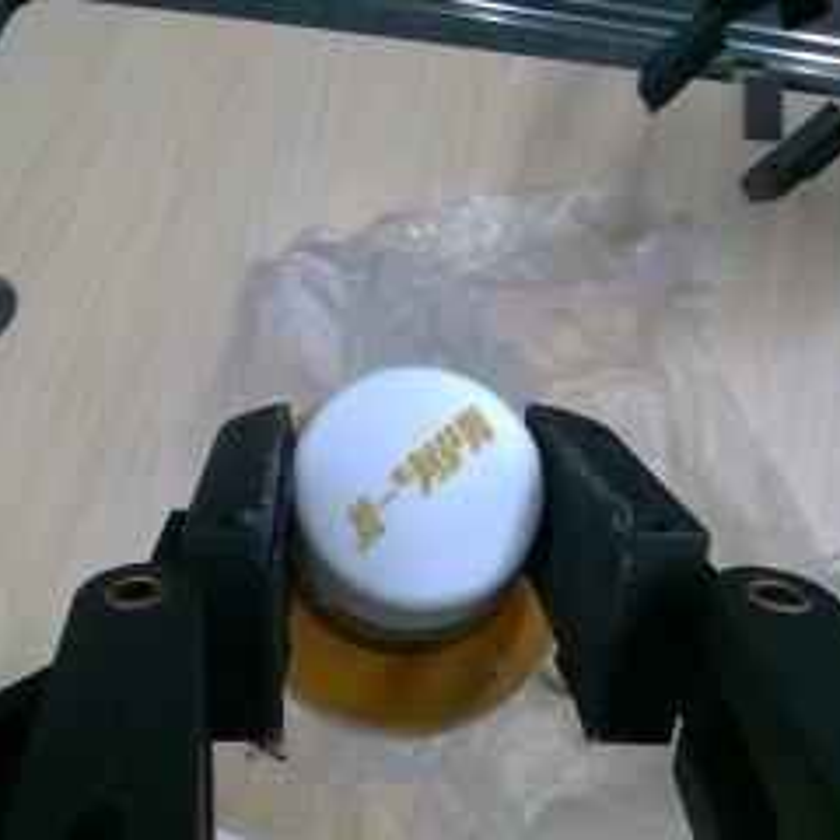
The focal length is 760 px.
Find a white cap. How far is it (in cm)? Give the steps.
Location: (418, 502)
Edges: (418, 369), (418, 628)
Span in the image = 628 - 369 = 259 px
True span ≈ 3.3 cm
Depth = focal length × true span / span in the image = 760 × 3.3 / 259 = 9.7 cm
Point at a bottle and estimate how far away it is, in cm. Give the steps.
Location: (421, 638)
Edges: (417, 734), (429, 370)
Span in the image = √((429 - 417)² + (734 - 370)²) = 364 px
True span ≈ 4.9 cm
Depth = focal length × true span / span in the image = 760 × 4.9 / 364 = 10.2 cm
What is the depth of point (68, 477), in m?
0.42
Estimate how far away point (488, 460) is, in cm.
9.4
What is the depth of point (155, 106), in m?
0.51
